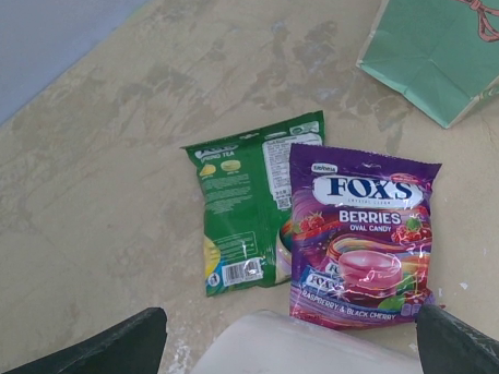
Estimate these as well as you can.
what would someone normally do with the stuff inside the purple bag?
it's candy, so it's normally eaten as a sweet treat.
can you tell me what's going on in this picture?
a gripper is pointed down at a couple of snack-style packets lying on a mottled beige surface, with part of a pale green item in the corner.
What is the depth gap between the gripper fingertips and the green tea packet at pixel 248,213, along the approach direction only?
20.0 cm
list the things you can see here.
purple candy bag, green packet, pale green paper-like item, gripper fingers
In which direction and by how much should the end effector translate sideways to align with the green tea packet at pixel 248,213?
left 4.9 cm
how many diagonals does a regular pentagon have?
a pentagon has five diagonals.
